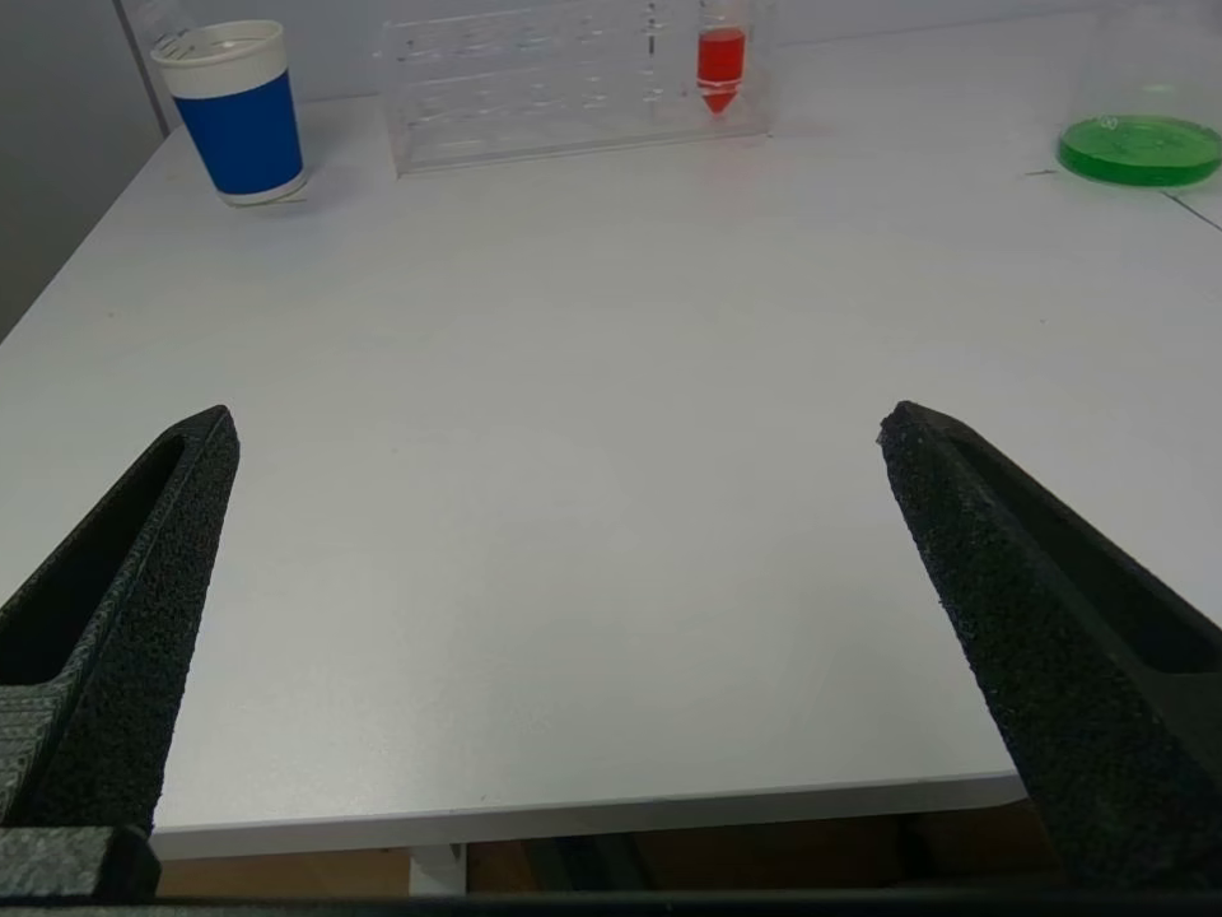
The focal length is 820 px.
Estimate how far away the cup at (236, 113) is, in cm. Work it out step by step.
Actual span ≈ 6.6 cm
Edge pixels: (185, 122), (293, 105)
Span in pixels = √((293 − 185)² + (122 − 105)²) = 109 px
Distance from the camera = focal length × actual span ÷ span in pixels = 820 × 6.6 ÷ 109 = 49.7 cm
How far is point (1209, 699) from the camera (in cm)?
7.0
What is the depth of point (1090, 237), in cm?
38.5
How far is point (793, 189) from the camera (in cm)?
45.8
